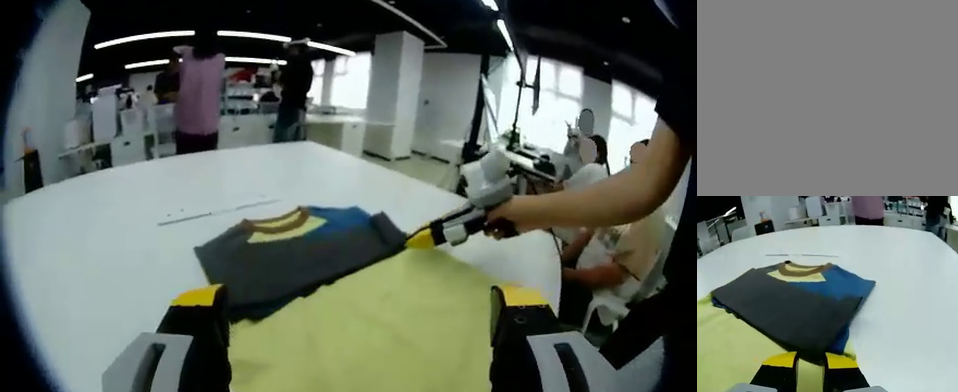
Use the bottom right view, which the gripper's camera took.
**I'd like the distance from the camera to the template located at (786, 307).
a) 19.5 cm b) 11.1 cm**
a) 19.5 cm

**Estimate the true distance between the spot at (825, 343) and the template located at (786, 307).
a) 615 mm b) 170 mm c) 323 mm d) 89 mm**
d) 89 mm

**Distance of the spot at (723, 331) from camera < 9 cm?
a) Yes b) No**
b) No

